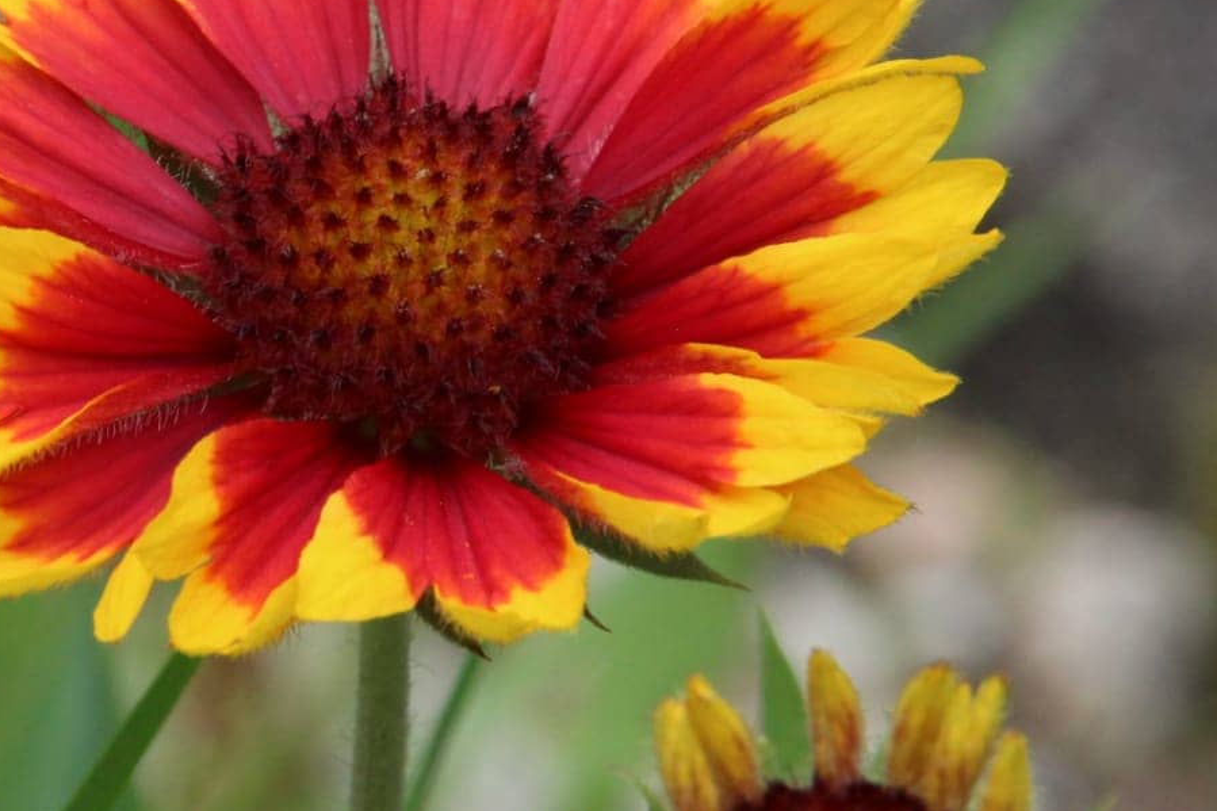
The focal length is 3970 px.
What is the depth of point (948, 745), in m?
0.248
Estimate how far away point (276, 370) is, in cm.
25.8
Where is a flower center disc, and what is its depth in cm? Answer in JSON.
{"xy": [409, 270], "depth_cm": 25.6}
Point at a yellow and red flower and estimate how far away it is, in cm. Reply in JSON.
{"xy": [382, 214], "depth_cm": 25.7}
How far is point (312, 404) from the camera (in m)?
0.255
